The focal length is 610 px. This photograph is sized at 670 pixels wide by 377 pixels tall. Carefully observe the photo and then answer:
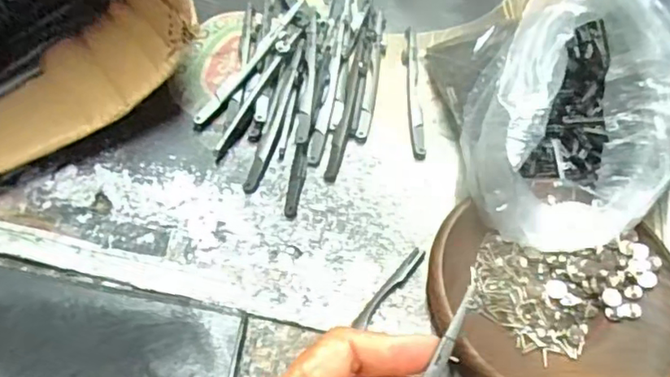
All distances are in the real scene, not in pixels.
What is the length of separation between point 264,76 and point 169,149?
0.07m

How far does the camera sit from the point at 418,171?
32.6cm

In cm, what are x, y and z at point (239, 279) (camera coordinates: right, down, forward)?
(-4.5, 4.3, 28.6)

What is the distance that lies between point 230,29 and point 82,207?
0.14 m

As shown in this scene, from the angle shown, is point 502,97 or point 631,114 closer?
point 502,97

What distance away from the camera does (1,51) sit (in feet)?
1.08

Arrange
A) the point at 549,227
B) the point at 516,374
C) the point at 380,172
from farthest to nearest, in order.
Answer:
the point at 380,172 → the point at 549,227 → the point at 516,374

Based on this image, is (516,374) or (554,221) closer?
(516,374)

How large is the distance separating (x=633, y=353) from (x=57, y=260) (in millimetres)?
264

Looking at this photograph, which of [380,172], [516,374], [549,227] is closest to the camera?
[516,374]

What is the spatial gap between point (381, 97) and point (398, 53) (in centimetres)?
3.8

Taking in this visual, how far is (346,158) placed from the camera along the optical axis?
1.069 feet

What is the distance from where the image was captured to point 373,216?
0.31 metres

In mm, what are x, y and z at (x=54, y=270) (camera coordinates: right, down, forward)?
(-132, 39, 285)

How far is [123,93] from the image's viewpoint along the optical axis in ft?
1.03

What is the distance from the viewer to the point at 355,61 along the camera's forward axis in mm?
355

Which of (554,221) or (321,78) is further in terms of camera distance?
(321,78)

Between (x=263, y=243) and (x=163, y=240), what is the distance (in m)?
0.05

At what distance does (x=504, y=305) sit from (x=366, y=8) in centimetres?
20.8

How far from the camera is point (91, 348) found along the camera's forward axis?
0.838 feet

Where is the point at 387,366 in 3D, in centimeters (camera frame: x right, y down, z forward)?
(1.9, 6.5, 22.2)

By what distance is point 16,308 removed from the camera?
26.2 centimetres

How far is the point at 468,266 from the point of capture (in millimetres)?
284
